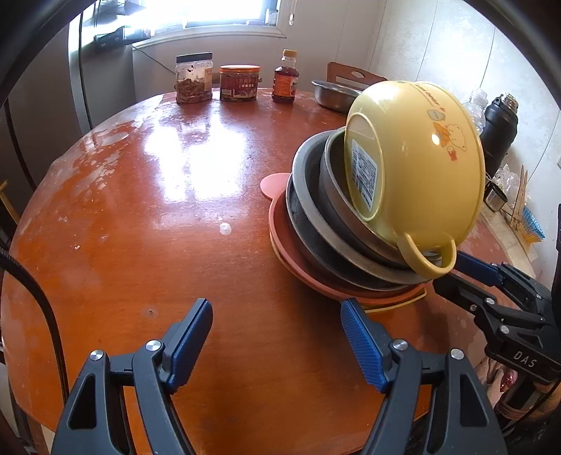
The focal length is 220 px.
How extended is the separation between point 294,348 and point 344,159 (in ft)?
0.45

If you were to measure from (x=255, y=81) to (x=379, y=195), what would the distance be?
50.9cm

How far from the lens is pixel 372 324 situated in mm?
86

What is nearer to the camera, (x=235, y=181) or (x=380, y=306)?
(x=380, y=306)

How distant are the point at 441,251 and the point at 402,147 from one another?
62 millimetres

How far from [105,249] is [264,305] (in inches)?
6.15

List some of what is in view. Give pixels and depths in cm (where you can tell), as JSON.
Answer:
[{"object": "round wooden table", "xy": [140, 217], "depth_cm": 18.1}, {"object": "yellow handled bowl", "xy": [420, 157], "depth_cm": 6.7}, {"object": "pink plate", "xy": [290, 252], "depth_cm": 13.7}, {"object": "black flask", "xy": [497, 133]}, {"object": "sauce bottle", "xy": [286, 79], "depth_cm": 40.7}]

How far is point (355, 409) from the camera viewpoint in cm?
10.6

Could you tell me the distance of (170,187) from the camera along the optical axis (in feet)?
0.70

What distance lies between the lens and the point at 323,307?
15.2 centimetres

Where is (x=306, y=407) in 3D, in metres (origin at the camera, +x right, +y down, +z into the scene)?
(0.018, 0.103, 0.106)

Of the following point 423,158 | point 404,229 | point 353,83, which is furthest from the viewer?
point 353,83

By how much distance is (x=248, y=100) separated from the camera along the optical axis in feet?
1.45

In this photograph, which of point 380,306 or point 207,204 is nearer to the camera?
point 380,306

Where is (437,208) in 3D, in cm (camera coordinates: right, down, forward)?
(6.7, -1.5, 7.2)

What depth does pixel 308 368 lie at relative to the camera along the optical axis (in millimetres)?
123

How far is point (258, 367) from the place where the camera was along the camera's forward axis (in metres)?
0.12

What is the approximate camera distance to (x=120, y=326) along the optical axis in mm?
117
